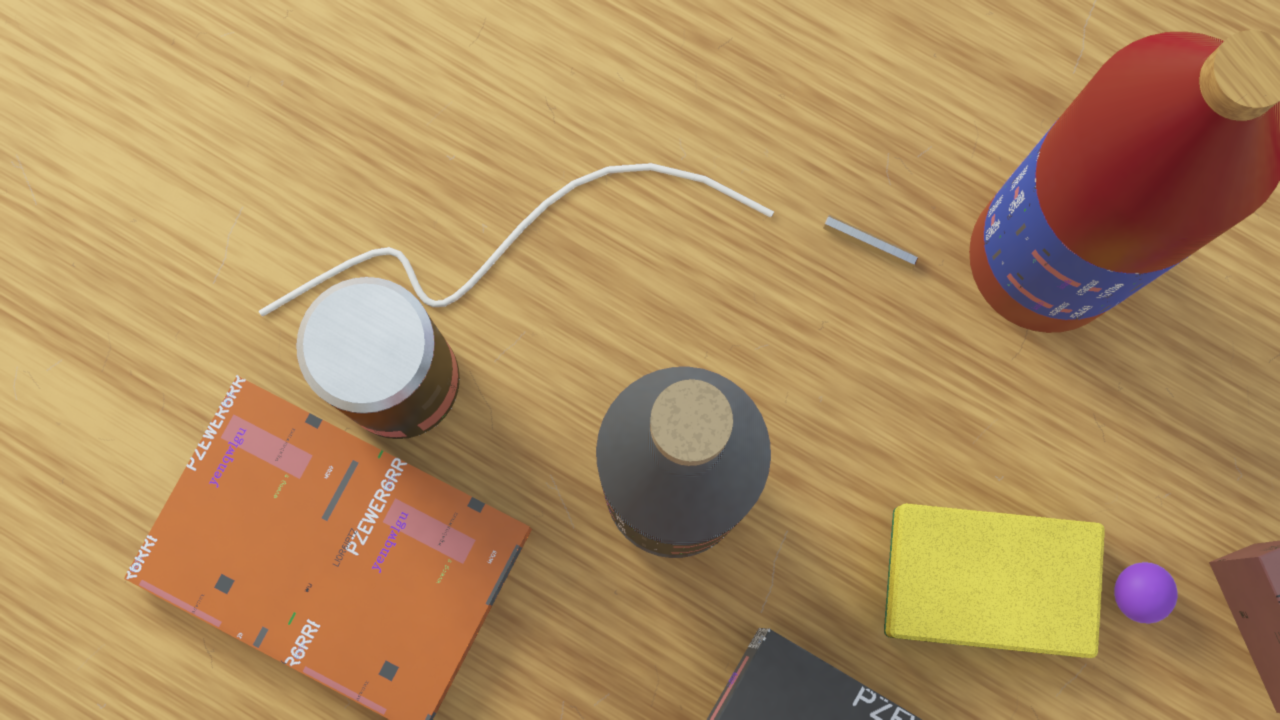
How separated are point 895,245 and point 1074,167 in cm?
21.7

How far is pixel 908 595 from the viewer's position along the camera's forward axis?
0.856 meters

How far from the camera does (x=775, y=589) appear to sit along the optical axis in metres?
0.884

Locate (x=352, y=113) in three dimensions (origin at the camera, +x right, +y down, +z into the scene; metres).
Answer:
(-0.163, -0.140, 0.927)

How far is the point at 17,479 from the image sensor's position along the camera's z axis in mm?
893

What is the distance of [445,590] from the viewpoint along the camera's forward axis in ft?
2.828

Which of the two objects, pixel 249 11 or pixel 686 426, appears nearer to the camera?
pixel 686 426

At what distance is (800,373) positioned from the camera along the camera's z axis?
0.903 metres

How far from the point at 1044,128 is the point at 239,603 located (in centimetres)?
51.4

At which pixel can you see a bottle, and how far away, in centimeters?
(1133, 178), 66.6 centimeters

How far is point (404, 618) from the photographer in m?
0.860

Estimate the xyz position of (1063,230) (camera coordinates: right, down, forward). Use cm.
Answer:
(19.3, -5.9, 74.4)

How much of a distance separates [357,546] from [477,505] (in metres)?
0.067

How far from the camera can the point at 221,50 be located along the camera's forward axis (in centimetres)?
93.2

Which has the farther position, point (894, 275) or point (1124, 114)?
point (894, 275)

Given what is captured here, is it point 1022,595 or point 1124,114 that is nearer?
point 1124,114

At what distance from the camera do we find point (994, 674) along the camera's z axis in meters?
0.877

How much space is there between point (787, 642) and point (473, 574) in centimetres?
17.3
